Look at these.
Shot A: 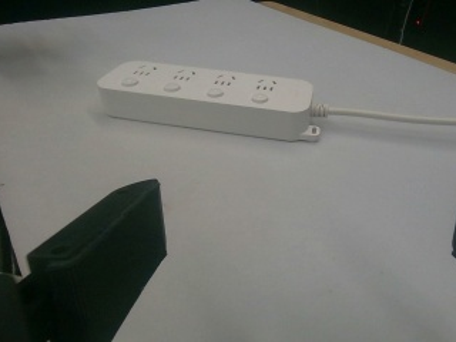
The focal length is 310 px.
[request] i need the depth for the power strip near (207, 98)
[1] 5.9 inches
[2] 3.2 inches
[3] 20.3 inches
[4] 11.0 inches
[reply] [4]
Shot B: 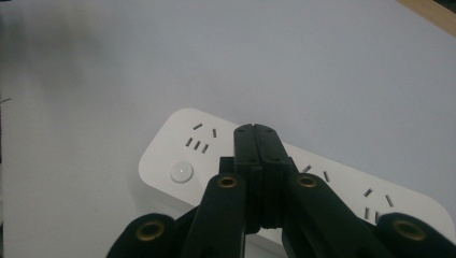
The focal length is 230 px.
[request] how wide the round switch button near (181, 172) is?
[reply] 0.6 inches
